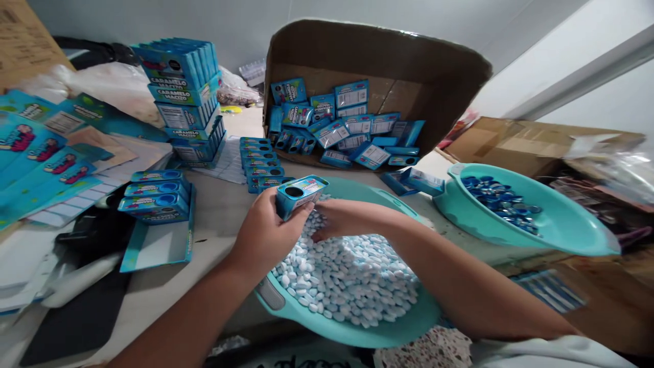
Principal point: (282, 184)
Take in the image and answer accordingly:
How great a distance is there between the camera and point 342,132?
1.613 feet

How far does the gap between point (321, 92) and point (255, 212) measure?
0.556 metres

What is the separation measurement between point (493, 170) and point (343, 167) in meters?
0.441

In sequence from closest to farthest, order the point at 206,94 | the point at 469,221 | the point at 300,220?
the point at 300,220
the point at 206,94
the point at 469,221

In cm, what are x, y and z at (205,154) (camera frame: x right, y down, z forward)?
(-19.5, -10.1, 41.3)

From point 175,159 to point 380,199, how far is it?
505mm

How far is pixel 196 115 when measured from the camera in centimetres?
34.1

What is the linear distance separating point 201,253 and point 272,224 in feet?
0.714

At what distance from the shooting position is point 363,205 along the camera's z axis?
0.747 ft

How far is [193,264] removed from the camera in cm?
28.8

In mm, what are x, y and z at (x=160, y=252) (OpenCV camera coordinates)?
(-223, 165, 296)

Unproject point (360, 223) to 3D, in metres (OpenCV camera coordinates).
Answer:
(0.103, 0.068, 0.215)

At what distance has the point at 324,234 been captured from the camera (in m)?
0.260

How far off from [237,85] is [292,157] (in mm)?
529

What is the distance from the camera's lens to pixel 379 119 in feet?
1.749

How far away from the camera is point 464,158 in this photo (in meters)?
1.160

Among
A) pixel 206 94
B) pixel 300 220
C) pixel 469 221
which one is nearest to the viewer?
pixel 300 220

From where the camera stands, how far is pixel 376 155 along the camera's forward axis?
48.1 cm

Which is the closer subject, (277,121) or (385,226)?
(385,226)

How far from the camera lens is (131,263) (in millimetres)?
274

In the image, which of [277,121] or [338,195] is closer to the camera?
[338,195]

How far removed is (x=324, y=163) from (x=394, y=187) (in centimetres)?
23.0
